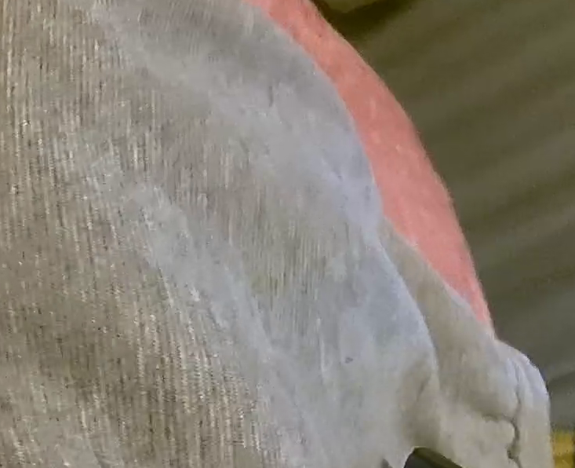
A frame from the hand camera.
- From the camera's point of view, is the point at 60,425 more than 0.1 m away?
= no
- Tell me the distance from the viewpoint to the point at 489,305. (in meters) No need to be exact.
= 1.25
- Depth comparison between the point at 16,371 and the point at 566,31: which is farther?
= point at 566,31
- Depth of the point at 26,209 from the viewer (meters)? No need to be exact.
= 0.08
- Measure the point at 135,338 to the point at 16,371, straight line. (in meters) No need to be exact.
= 0.02
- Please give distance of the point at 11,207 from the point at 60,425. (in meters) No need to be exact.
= 0.03
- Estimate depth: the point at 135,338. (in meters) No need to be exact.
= 0.08
